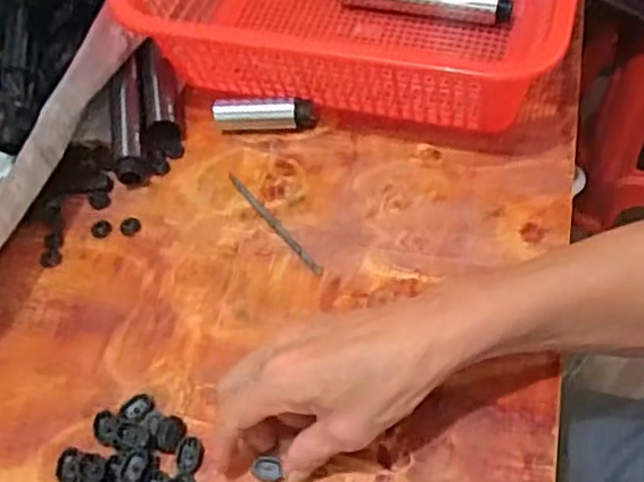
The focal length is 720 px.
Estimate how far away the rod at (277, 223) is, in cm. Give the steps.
Edges: (229, 177), (322, 275)
Physical size ≈ 9.9 cm
Size in the image = √((322 - 229)² + (275 - 177)²) = 135 px
Distance from the camera = focal length · physical size / size in the image = 720 · 9.9 / 135 = 52.8 cm
